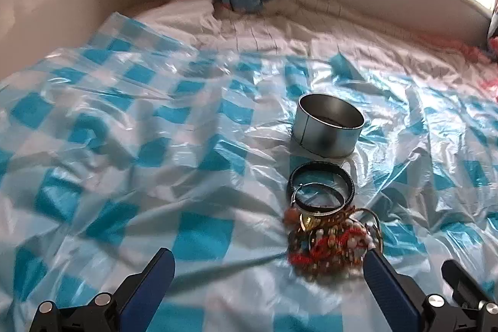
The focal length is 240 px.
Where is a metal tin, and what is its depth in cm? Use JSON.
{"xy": [314, 119], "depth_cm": 28.6}
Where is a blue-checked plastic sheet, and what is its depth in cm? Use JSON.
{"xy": [132, 143], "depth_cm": 28.9}
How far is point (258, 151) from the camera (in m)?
0.299
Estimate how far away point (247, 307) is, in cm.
17.3
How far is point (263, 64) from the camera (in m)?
0.515
